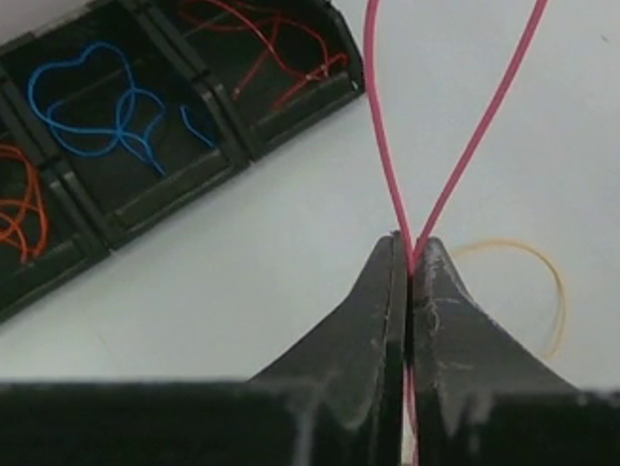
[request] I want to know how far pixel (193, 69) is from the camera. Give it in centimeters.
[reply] Maybe 57.7 cm.
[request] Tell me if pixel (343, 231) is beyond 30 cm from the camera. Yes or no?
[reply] Yes
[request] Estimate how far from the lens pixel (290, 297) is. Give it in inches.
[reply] Looks like 22.4 in.
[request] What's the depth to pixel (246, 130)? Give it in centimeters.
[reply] Roughly 58.4 cm.
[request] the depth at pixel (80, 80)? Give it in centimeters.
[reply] About 65.2 cm from the camera.
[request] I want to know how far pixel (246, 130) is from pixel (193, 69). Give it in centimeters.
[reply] It comes to 6.1 cm.
